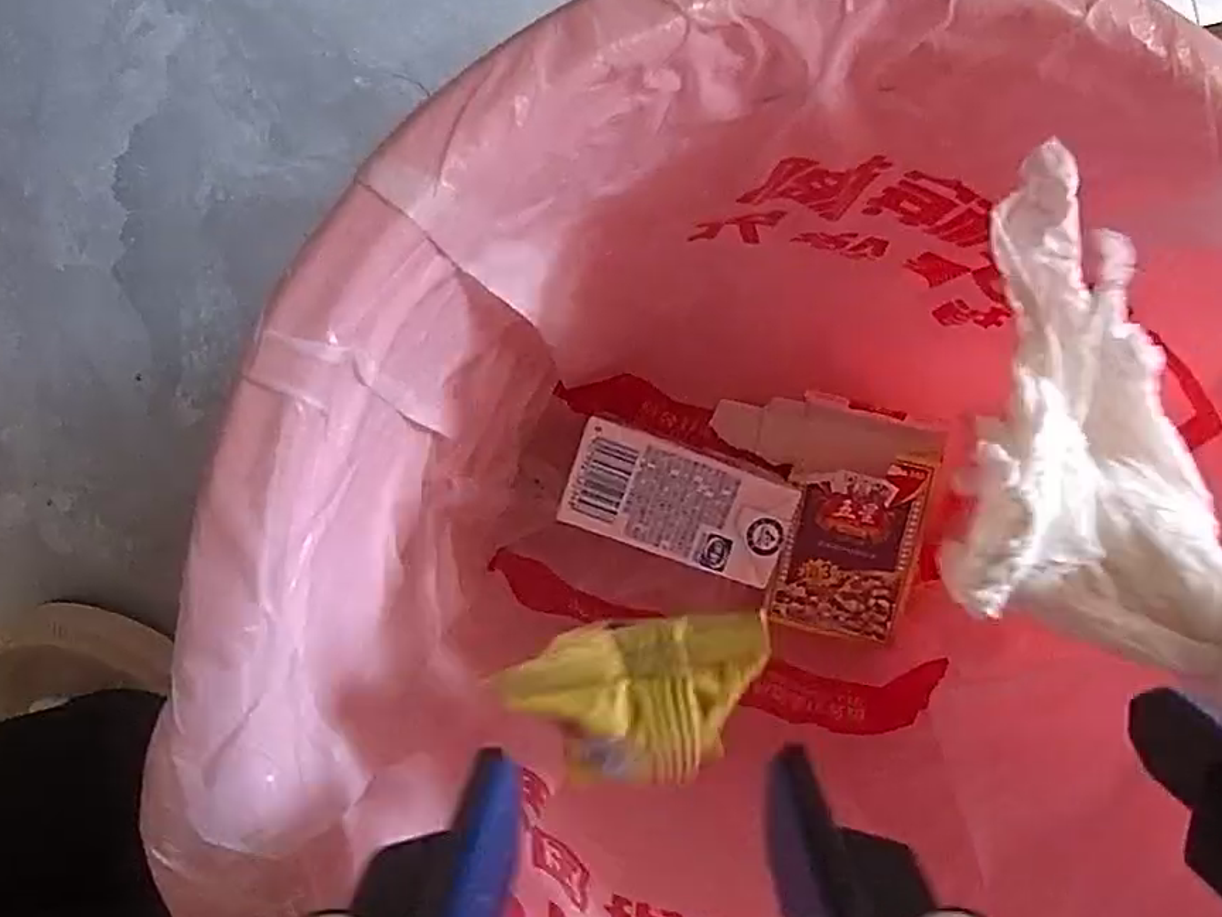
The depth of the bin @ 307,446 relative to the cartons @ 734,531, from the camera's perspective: closer.
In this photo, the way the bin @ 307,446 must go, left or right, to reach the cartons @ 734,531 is right.
